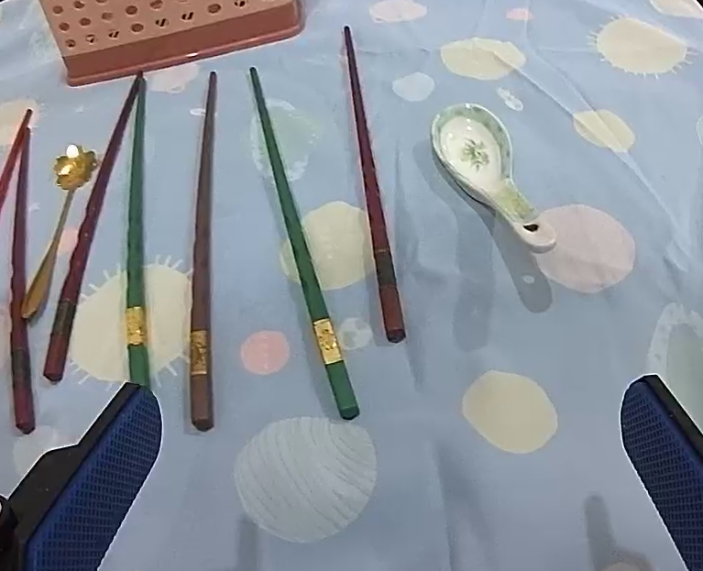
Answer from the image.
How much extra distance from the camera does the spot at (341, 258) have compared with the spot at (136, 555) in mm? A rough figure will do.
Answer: 73
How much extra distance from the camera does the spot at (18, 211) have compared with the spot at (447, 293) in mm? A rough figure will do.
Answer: 67
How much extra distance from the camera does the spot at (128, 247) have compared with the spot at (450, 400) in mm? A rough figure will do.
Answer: 62
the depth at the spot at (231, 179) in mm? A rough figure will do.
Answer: 283
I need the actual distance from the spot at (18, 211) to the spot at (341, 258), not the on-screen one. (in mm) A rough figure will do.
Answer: 200
